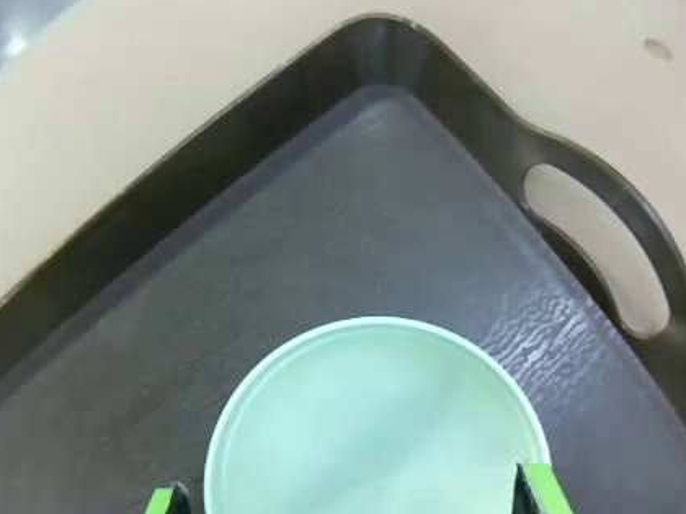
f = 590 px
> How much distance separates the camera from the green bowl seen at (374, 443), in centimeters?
22.2
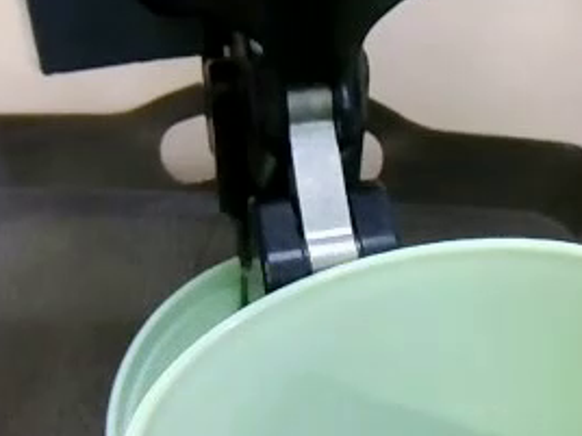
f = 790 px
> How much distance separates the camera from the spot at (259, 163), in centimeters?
16.1
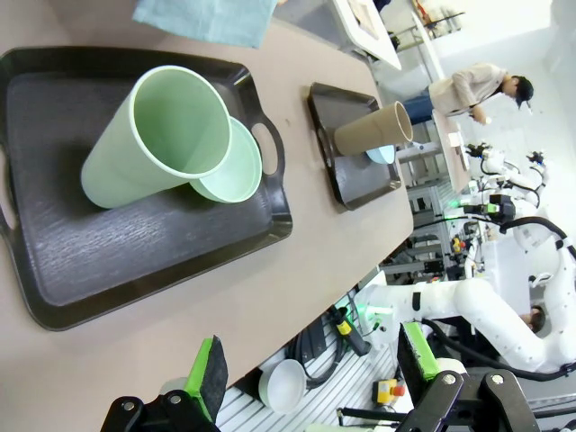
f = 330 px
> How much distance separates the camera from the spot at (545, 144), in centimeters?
372.8
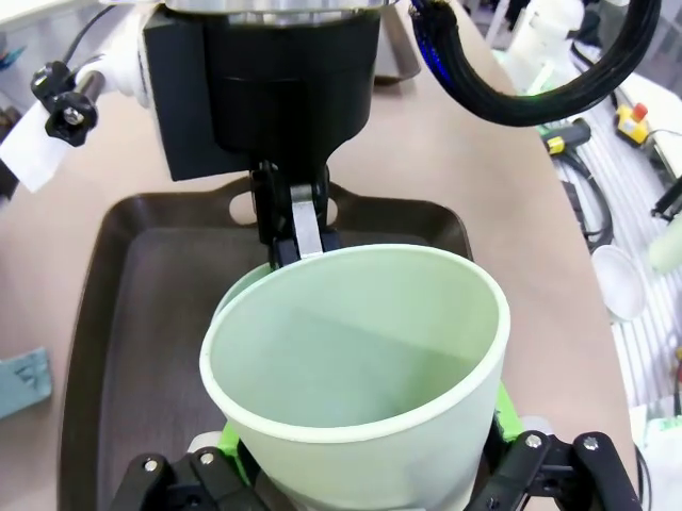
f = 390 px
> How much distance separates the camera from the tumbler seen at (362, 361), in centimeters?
14.2
